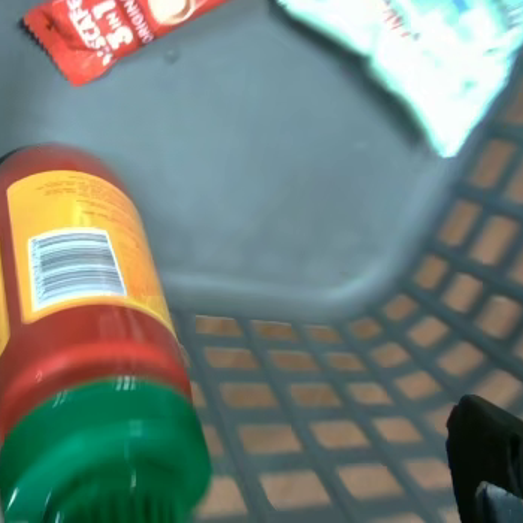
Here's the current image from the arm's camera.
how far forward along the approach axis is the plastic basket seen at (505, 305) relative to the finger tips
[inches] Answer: about 5.3 inches
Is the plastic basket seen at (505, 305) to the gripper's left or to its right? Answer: right
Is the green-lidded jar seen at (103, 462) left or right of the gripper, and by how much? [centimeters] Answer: left 1.7 centimeters
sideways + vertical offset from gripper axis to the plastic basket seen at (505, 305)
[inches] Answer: right 6.1 inches, down 2.2 inches
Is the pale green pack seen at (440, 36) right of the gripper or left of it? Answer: right
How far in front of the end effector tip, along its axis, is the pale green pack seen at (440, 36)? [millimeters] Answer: about 163 millimeters
